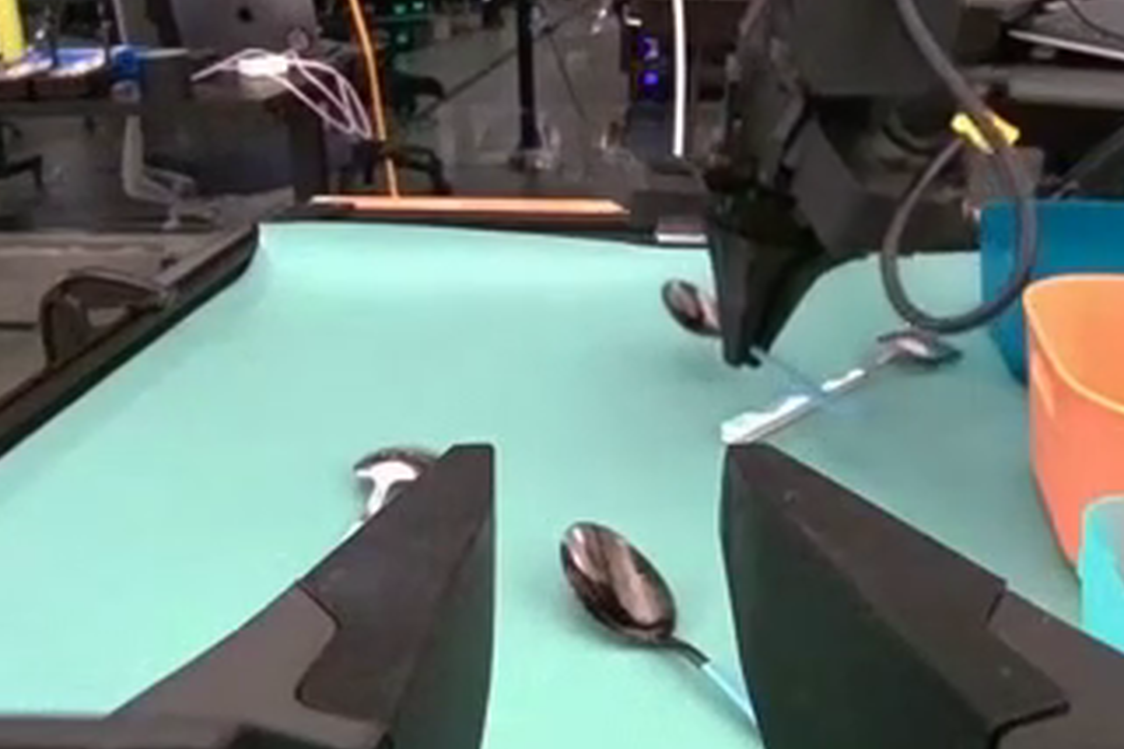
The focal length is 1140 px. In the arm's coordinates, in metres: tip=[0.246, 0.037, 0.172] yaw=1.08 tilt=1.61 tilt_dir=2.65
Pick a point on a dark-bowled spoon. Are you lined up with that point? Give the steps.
Dark-bowled spoon: pixel (614, 579)
Going straight down, the gripper lands: below the image
Offset right in the image ≈ 0.026 m
Offset up in the image ≈ 0.251 m
Image right, in the arm's axes = (cos(yaw), sin(yaw)) = (cos(1.08), sin(1.08)) = (0.471, 0.882)
Image up, in the arm's axes = (-sin(yaw), cos(yaw)) = (-0.882, 0.471)
Move = offset right × image right + offset up × image up = 0.026 × (0.471, 0.882) + 0.251 × (-0.882, 0.471) = (-0.209, 0.141) m
Goal = tip + move = (0.246, 0.037) + (-0.209, 0.141) = (0.037, 0.178) m
Length of the move = √((-0.209)² + 0.141²) = 0.252 m
Lined up (within 0.02 m)? 0.252 ≥ 0.02, so no
